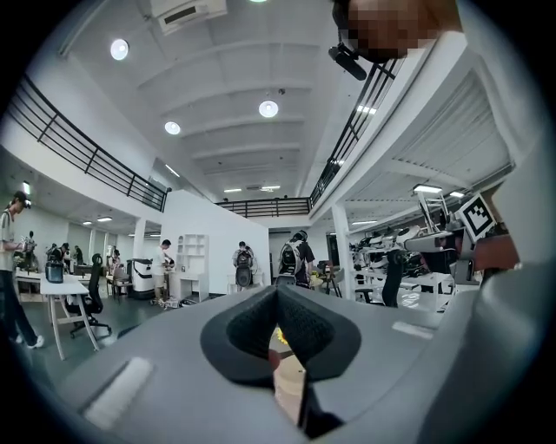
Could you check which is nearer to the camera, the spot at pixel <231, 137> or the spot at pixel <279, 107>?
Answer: The spot at pixel <279, 107>.
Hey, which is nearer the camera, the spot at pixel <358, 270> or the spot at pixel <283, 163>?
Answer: The spot at pixel <358, 270>.
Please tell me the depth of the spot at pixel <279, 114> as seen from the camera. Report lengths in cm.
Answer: 404 cm.
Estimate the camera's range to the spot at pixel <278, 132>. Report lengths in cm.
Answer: 476 cm.
